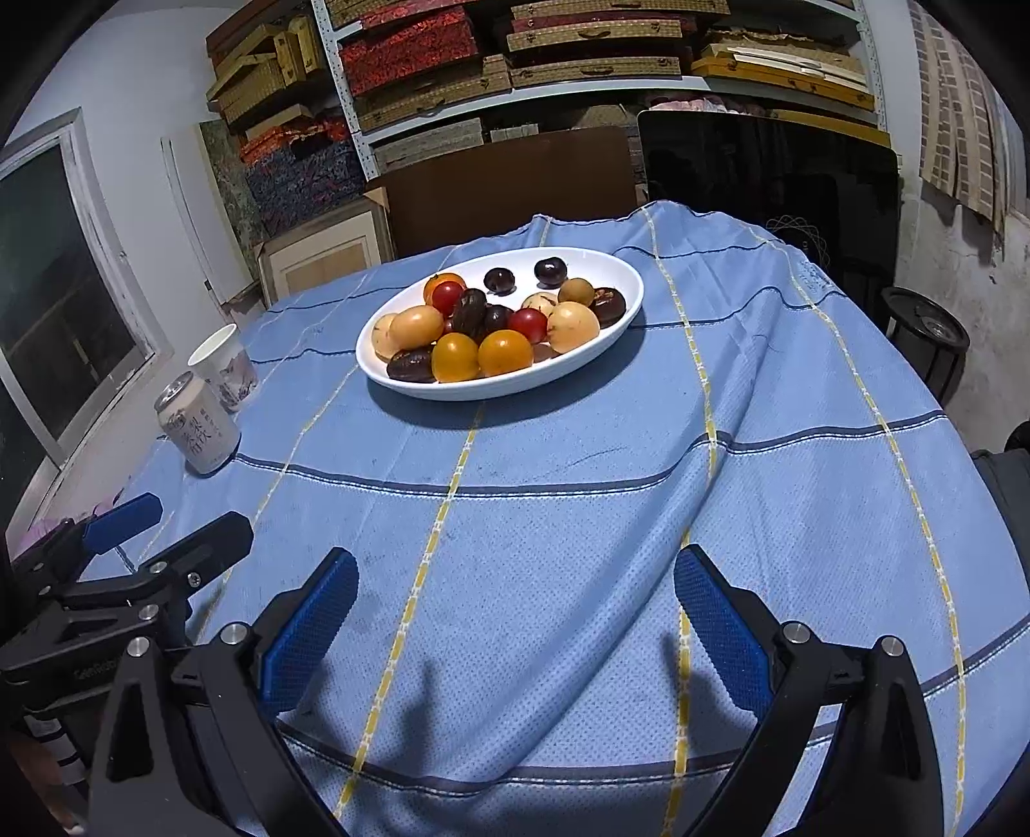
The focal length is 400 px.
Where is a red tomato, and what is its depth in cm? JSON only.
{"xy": [527, 320], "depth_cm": 27.3}
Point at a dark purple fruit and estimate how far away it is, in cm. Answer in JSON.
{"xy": [499, 280], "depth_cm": 38.5}
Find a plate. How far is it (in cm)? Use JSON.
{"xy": [606, 272], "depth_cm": 35.4}
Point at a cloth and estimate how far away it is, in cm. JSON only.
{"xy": [516, 530], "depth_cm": 20.5}
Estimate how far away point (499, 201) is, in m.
1.122
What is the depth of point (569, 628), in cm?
15.5
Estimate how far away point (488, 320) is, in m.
0.284
